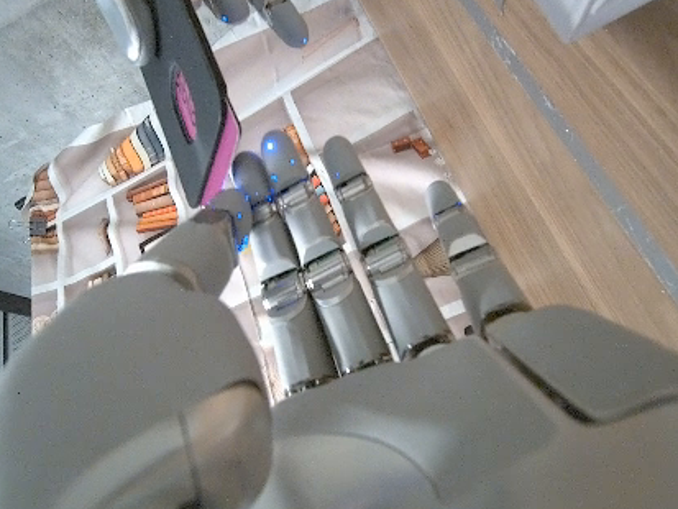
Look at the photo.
The camera sees the point at (168, 160) at a depth of 80cm.
The point at (660, 309) appears at a camera distance of 27cm.
Between the point at (465, 91) and the point at (422, 212), the one closer to the camera is the point at (465, 91).
The distance from the camera to the point at (468, 161) comes out to 52cm.
As the crow flies, the point at (422, 212) to the point at (378, 36) is 34cm.
Comparing how far the point at (48, 183) and the point at (378, 36) are from the camera, the nearer is the point at (378, 36).
